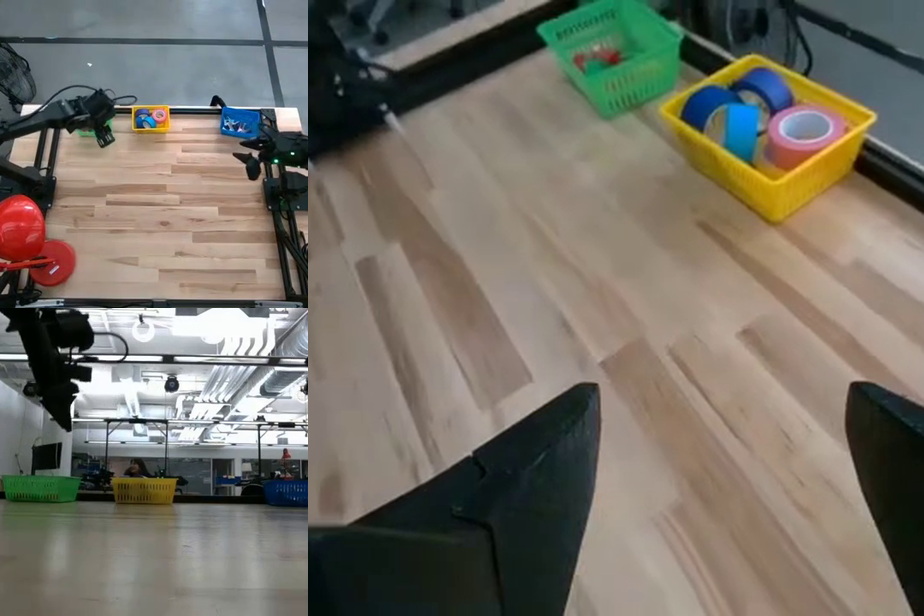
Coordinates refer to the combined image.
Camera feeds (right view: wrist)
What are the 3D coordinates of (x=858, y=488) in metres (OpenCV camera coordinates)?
(0.139, 0.104, 0.304)

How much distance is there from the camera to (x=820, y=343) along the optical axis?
367 millimetres

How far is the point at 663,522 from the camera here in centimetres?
32.3

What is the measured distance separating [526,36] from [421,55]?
160mm

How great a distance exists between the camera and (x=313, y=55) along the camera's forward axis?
0.641m

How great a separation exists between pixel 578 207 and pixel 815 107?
0.223 m

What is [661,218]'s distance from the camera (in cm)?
48.1

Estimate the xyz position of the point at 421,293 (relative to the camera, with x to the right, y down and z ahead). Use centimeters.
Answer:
(-16.5, -1.3, 49.7)

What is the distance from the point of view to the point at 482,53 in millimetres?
721

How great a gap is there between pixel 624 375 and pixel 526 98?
0.407 meters

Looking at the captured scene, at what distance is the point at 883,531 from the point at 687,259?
0.365 metres

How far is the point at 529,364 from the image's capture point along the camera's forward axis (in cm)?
42.1

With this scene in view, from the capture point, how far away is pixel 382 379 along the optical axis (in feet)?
1.468

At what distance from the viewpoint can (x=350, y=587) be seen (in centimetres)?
3.9

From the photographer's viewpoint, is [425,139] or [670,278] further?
[425,139]

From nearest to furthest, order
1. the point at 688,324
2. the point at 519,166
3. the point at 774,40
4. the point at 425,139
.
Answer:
1. the point at 688,324
2. the point at 519,166
3. the point at 425,139
4. the point at 774,40

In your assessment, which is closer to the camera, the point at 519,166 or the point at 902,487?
the point at 902,487
